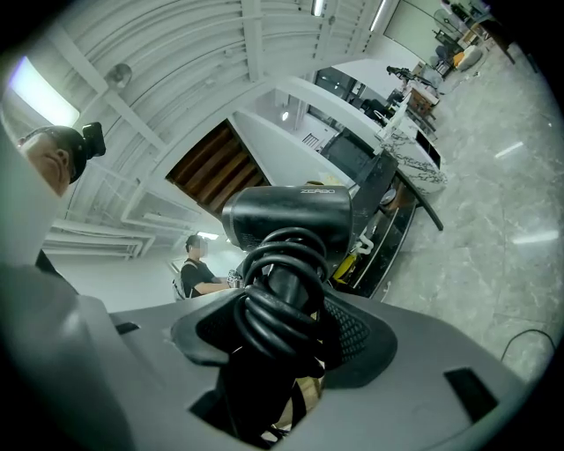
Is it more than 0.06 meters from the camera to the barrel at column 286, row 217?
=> Yes.
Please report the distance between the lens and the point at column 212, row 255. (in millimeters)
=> ~3785 millimeters.
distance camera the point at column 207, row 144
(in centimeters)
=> ~166.9 centimeters.
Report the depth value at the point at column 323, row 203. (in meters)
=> ~0.106 meters.
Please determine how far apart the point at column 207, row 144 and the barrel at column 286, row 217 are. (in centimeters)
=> ~226.4 centimeters.
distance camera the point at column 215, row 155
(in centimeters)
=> ~189.4 centimeters.
